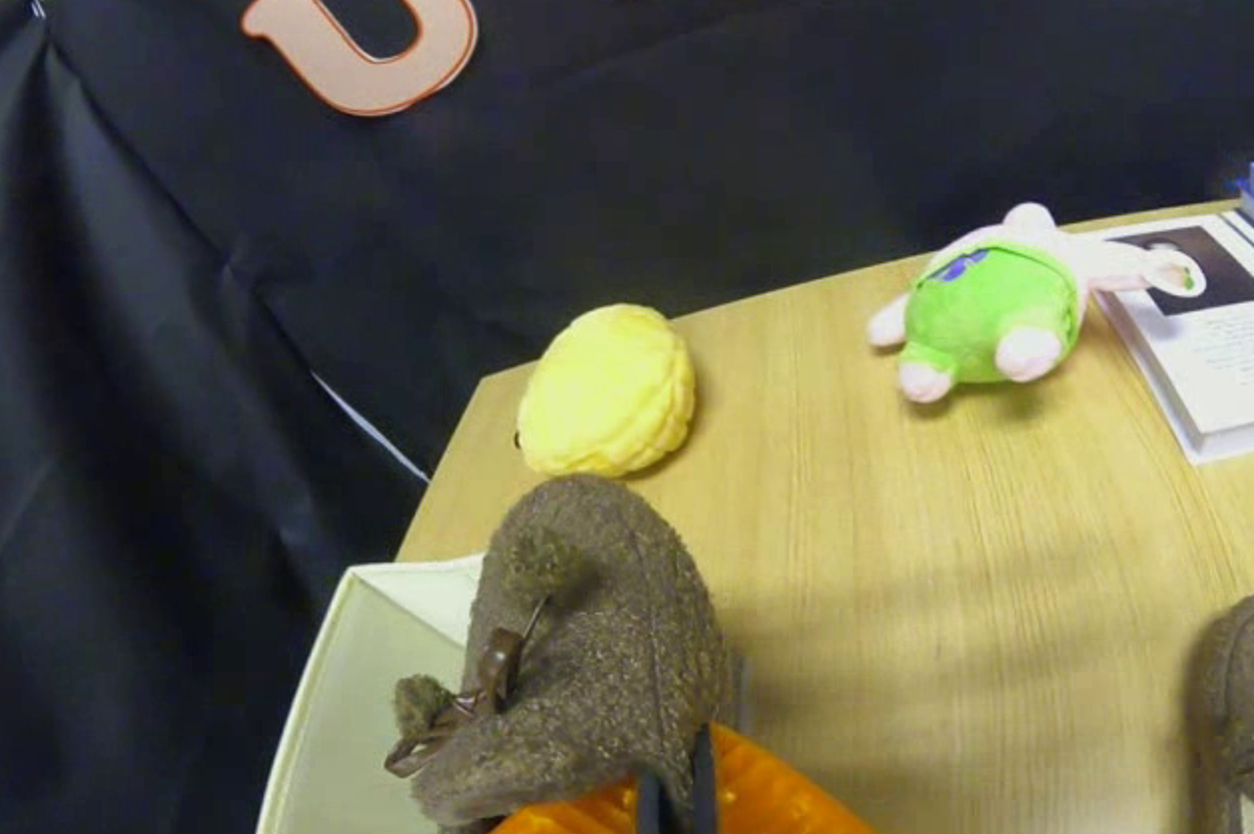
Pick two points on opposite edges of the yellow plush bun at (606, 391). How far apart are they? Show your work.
Physical size ≈ 13.9 cm
Edge pixels: (524, 391), (693, 391)
Size in pixels = 693 - 524 = 169 px
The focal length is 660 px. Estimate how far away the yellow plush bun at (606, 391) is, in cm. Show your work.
Distance from the camera = focal length * physical size / size in pixels = 660 * 13.9 / 169 = 54.3 cm
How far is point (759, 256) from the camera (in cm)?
72.4
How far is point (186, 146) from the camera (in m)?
0.631
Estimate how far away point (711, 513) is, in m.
0.491
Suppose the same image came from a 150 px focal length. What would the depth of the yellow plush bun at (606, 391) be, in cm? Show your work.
Distance from the camera = focal length * physical size / size in pixels = 150 * 13.9 / 169 = 12.3 cm
